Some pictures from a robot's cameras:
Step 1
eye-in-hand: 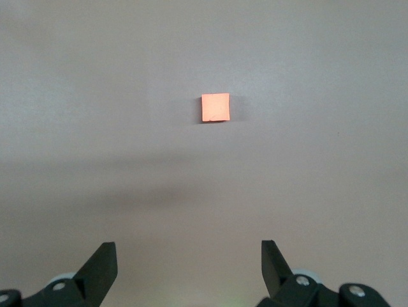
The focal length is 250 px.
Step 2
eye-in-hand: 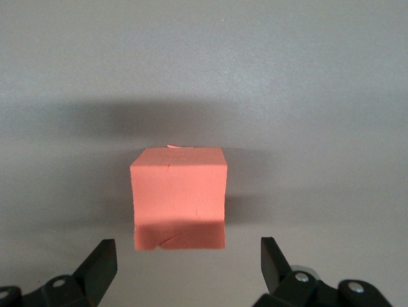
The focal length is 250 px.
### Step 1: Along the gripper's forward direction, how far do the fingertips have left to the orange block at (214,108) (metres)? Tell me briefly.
That'd be 0.405 meters.

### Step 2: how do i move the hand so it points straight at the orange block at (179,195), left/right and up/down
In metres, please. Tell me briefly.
About 0.006 meters to the left and 0.033 meters up.

